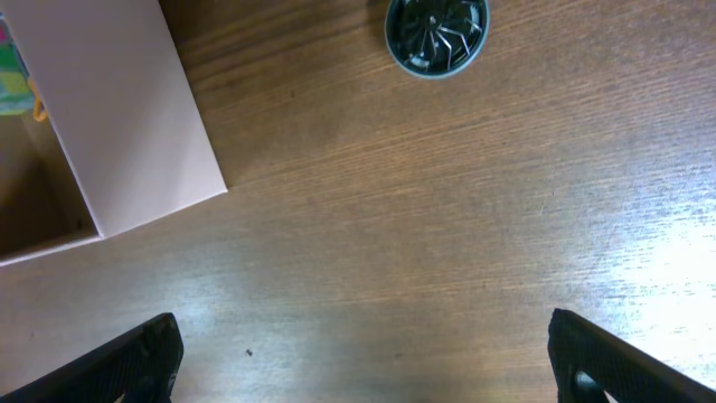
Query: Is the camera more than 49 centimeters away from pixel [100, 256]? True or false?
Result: false
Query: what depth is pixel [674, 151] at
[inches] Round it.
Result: 7 inches
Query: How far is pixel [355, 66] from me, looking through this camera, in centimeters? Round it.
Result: 22 centimeters
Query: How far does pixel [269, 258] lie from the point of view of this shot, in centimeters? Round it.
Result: 28 centimeters
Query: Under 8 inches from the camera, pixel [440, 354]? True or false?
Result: false
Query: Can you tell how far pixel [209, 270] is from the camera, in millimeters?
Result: 304 millimeters
